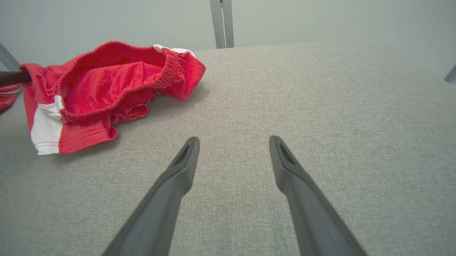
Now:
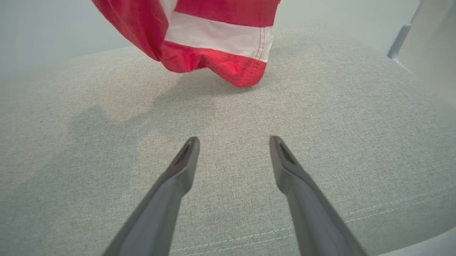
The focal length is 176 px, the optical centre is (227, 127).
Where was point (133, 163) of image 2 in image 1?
hidden
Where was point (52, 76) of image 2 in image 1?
hidden
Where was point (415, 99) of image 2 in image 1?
out of view
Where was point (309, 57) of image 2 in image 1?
[374, 86]
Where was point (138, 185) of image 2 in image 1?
[182, 217]
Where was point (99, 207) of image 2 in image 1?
hidden
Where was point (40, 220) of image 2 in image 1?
[78, 237]
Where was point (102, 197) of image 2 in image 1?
hidden
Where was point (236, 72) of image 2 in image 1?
moved
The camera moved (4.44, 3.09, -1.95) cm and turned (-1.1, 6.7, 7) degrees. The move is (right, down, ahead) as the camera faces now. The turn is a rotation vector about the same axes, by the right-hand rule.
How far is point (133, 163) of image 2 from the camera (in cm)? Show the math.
Same point in image 1: hidden, so can't triangulate
Estimated depth ≈ 21.1 cm
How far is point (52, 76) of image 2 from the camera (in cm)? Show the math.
Same point in image 1: hidden, so can't triangulate
Estimated depth ≈ 36.6 cm
